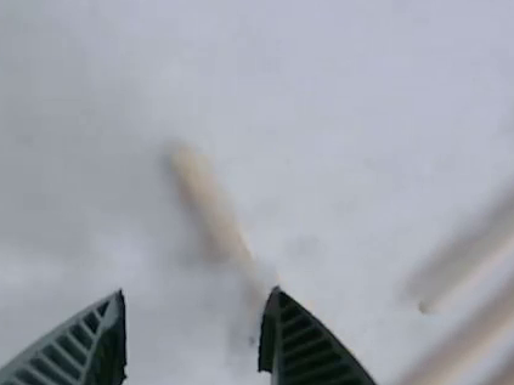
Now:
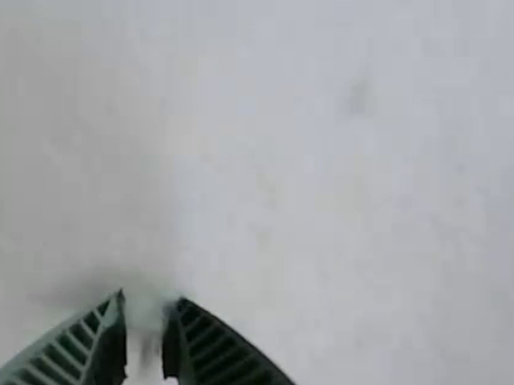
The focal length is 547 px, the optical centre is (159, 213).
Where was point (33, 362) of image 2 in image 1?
on the gripper
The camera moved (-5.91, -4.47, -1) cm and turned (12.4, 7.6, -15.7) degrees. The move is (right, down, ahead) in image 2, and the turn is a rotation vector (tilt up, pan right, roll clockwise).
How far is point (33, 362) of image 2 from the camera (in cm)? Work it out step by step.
In image 1: it moves with the camera, so can't triangulate
Depth by eye ≈ 10.3 cm
